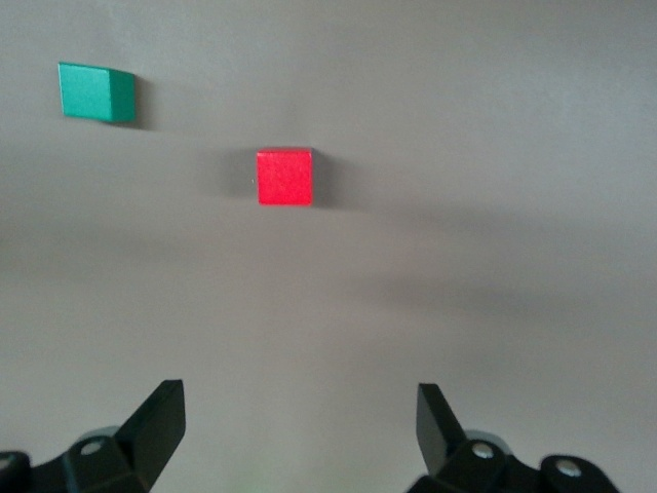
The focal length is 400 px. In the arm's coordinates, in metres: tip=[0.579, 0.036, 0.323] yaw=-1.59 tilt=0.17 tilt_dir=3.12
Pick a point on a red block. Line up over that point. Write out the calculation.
Red block: at (284, 177)
Going straight down, the gripper lands at: (318, 221)
Gap right in the picture ≈ -0.029 m
Gap up in the picture ≈ 0.062 m
Picture right, in the arm's axes = (cos(yaw), sin(yaw)) = (cos(-1.59), sin(-1.59)) = (-0.019, -1.000)
Picture up, in the arm's axes = (-sin(yaw), cos(yaw)) = (1.000, -0.019)
Move = gap right × picture right + gap up × picture up = -0.029 × (-0.019, -1.000) + 0.062 × (1.000, -0.019) = (0.063, 0.028) m
Target = tip + move = (0.579, 0.036) + (0.063, 0.028) = (0.642, 0.064) m
Length of the move = √(0.063² + 0.028²) = 0.069 m
Lined up to begin with (within 0.02 m)? 0.069 ≥ 0.02, so no
